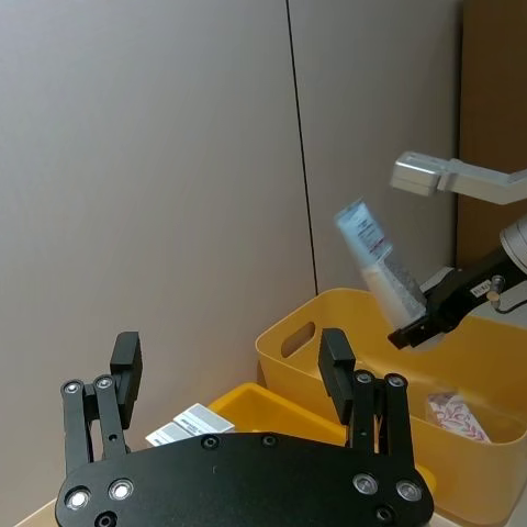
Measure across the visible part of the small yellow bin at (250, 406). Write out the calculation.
Real size ≈ 13.5 cm
Edge pixels: (213, 402), (324, 418)
Size in pixels = sqrt((324 - 213)^2 + (418 - 402)^2) = 112 px
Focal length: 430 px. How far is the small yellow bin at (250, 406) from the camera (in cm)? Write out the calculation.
Depth = focal length * real size / size in pixels = 430 * 13.5 / 112 = 51.8 cm
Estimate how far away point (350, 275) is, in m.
0.695
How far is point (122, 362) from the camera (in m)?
0.168
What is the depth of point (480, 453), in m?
0.360
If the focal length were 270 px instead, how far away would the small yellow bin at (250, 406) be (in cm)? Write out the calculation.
Depth = focal length * real size / size in pixels = 270 * 13.5 / 112 = 32.5 cm
